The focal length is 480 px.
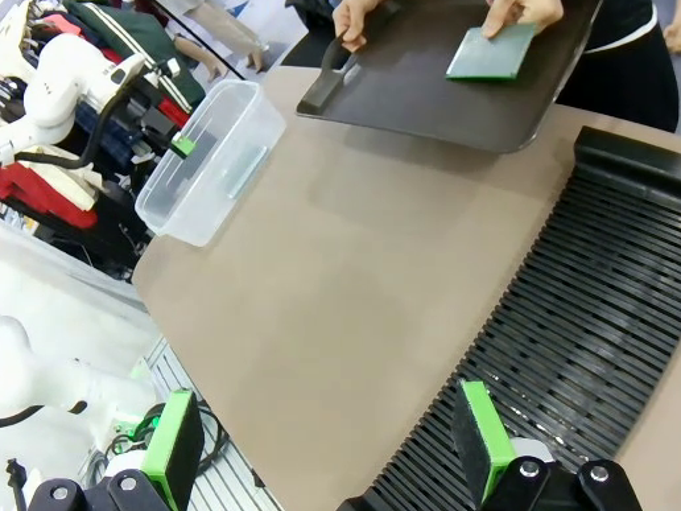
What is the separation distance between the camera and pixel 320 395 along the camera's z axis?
566mm

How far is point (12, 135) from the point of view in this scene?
0.68 metres

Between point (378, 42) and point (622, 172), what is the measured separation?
0.44 m

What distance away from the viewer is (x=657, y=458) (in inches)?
11.93

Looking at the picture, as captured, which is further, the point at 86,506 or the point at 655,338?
the point at 655,338

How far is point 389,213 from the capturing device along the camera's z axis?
632 millimetres

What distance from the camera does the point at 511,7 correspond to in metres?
0.49

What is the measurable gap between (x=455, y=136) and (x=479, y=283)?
162 millimetres

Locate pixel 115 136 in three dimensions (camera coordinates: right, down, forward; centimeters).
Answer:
(-91.7, -49.2, 176.7)

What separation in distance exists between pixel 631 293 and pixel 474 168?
0.27 meters

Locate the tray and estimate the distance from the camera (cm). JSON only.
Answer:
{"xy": [425, 68], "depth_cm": 60.1}

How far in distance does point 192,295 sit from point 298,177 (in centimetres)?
28.6

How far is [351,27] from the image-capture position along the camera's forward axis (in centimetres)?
66.4

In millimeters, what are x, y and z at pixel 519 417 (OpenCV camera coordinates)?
(161, 144, 390)

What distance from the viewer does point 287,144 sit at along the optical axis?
86.6 cm

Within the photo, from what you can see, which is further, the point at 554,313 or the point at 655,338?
the point at 554,313

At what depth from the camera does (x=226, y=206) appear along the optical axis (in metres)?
0.86

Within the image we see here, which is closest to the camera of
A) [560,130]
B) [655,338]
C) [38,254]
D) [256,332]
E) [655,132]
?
[655,338]
